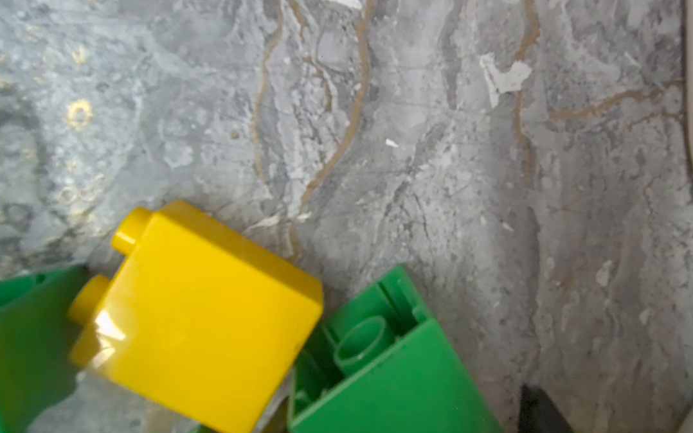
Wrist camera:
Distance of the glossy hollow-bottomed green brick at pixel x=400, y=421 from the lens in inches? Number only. 3.3
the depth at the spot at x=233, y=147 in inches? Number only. 4.0
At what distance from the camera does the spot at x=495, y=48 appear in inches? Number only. 4.0
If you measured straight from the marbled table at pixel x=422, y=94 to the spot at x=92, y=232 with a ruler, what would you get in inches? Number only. 3.1
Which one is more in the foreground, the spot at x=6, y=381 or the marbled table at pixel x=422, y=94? spot at x=6, y=381
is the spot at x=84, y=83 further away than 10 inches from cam No
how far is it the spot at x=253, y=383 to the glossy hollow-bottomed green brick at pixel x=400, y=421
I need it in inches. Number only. 1.3
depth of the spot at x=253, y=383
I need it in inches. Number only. 3.8
